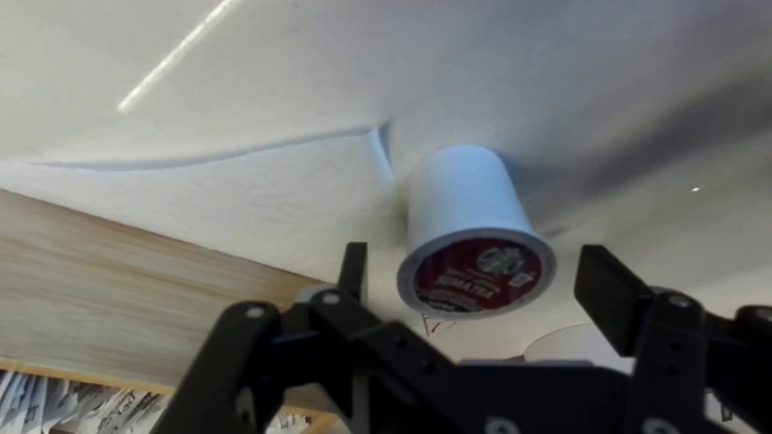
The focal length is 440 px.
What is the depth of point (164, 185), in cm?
16.4
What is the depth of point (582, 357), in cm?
24.3
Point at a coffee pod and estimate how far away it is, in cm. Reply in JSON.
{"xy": [465, 193], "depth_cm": 13.4}
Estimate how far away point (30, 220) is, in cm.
16.4
